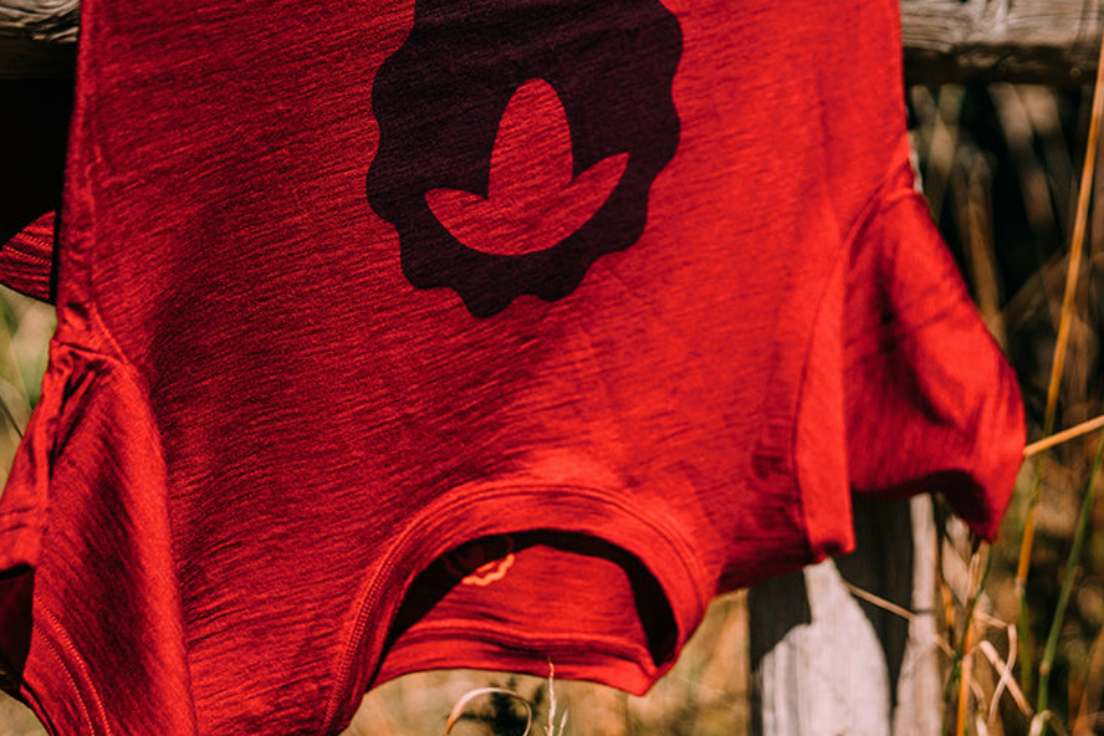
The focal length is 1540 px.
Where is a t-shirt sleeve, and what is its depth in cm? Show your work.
Pixel: (926, 370)
Edge pixels: (897, 167), (979, 535)
Size in the image = sqrt((979 - 897)^2 + (535 - 167)^2) = 377 px
Real size ≈ 21.8 cm
Distance from the camera = focal length * real size / size in the image = 1540 * 21.8 / 377 = 89.1 cm
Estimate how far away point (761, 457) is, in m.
0.863
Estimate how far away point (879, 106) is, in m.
0.877
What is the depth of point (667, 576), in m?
0.837
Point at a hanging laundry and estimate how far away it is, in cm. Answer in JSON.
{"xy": [455, 276], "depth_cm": 78.0}
